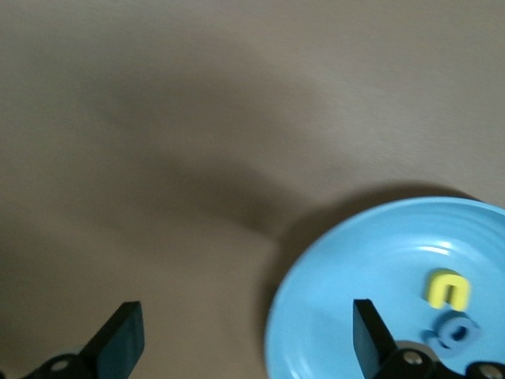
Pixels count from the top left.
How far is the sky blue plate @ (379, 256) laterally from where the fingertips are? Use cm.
8 cm right.
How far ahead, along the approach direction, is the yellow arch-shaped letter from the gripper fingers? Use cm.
6 cm.
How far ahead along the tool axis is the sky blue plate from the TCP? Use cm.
6 cm.
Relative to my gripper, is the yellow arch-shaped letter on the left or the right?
Right.
